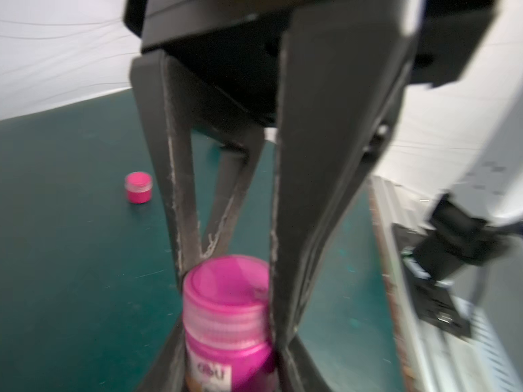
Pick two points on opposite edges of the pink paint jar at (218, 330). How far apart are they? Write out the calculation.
Actual size ≈ 2.6 cm
Edges: (185, 333), (267, 328)
Size in the image = √((267 − 185)² + (333 − 328)²) = 82 px
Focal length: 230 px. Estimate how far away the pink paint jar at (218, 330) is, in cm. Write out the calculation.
Distance from the camera = focal length × actual size / size in the image = 230 × 2.6 / 82 = 7.3 cm
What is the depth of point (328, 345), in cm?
25.8
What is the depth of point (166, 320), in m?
0.235
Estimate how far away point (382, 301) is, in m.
0.324
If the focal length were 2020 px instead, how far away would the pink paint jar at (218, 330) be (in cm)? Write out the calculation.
Distance from the camera = focal length × actual size / size in the image = 2020 × 2.6 / 82 = 64.0 cm
